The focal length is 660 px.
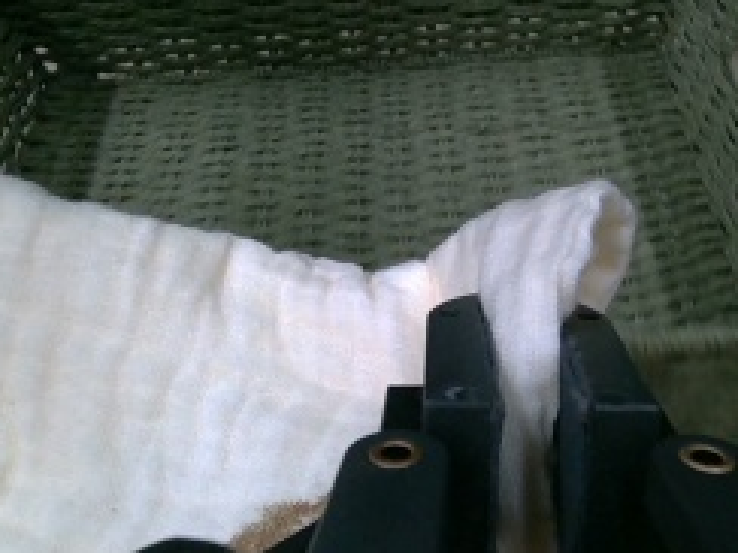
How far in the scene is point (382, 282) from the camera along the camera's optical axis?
0.330 ft

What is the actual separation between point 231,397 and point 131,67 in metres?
0.374

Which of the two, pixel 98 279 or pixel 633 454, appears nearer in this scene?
pixel 633 454

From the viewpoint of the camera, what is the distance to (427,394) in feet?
0.241

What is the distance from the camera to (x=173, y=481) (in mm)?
87

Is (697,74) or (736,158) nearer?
(736,158)

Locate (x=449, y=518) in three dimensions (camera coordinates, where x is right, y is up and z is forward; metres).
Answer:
(0.008, -0.025, 0.066)

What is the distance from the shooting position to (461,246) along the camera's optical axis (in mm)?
99

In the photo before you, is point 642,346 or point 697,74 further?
point 697,74

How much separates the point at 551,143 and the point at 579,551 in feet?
1.076

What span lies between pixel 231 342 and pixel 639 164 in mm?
321

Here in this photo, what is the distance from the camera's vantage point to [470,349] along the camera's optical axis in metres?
0.082

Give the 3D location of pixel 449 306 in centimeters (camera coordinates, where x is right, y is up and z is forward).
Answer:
(1.2, -0.4, 9.2)

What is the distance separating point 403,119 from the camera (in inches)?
15.40

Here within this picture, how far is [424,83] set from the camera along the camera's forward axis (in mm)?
407

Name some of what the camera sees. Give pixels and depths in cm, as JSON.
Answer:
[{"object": "cloth", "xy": [34, 439], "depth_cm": 9.2}]

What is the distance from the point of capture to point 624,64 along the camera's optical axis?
402 millimetres

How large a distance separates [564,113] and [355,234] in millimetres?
148
